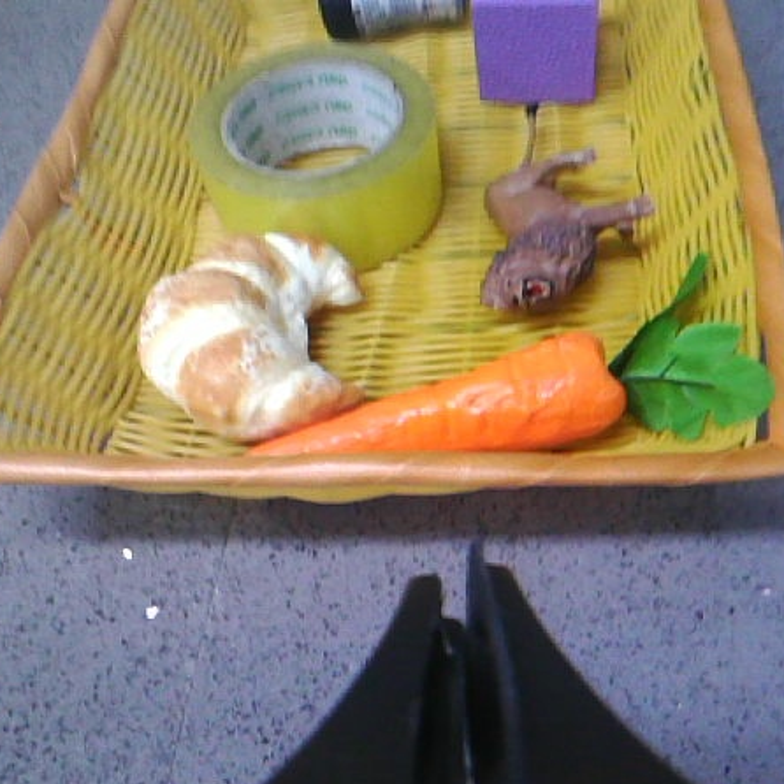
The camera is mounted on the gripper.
To touch the tape seen at 294,104, the robot must shift its gripper 7.9 centimetres to the left, 5.8 centimetres up and 34.6 centimetres forward.
The horizontal offset in the image from the tool tip to the yellow basket seen at 39,396 is 15.3 centimetres to the left.
From the end effector fingertips to the bread roll seen at 224,324 it is 22.3 centimetres.
